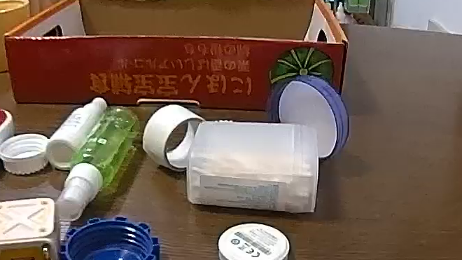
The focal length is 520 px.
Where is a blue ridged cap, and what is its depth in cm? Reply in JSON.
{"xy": [112, 258], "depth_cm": 27.9}
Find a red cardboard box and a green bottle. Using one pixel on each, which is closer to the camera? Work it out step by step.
Red cardboard box: pixel (197, 50), depth ≈ 46.6 cm
Green bottle: pixel (100, 160), depth ≈ 36.2 cm
Compare the depths: 36.2 < 46.6
Answer: green bottle
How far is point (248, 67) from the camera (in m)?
0.468
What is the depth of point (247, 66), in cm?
46.8
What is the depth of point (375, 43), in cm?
71.5
